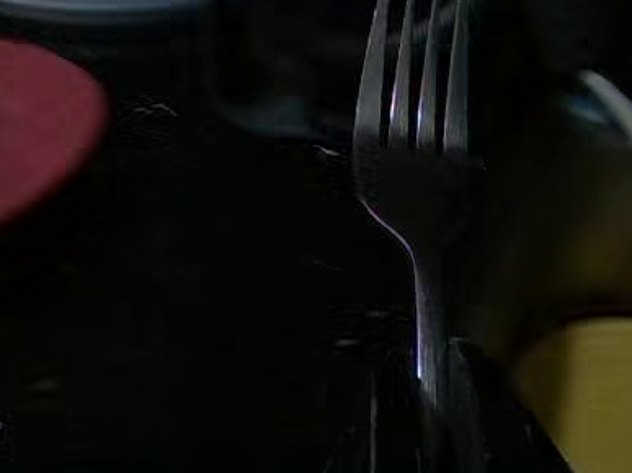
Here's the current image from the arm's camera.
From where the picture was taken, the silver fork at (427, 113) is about 14.0 centimeters away.
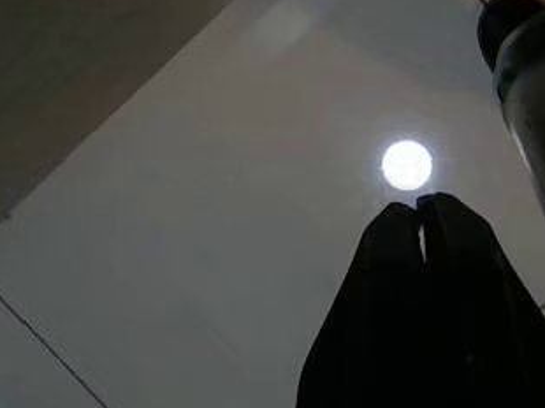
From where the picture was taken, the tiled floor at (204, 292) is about 74.5 centimeters away.
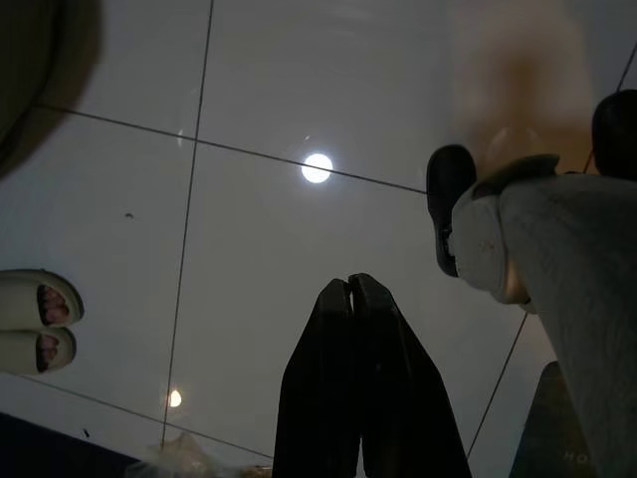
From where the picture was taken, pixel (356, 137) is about 61.3 centimeters away.
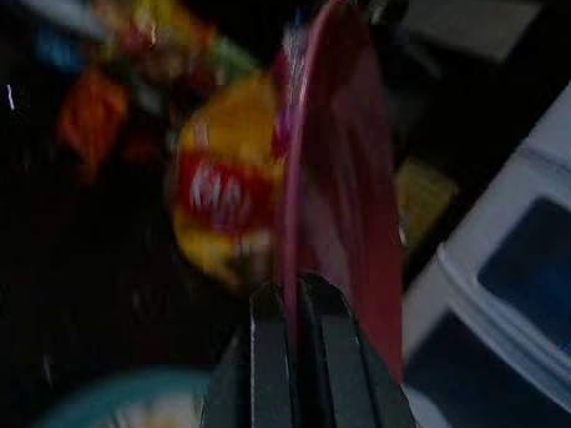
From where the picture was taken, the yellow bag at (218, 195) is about 42.2 centimeters away.
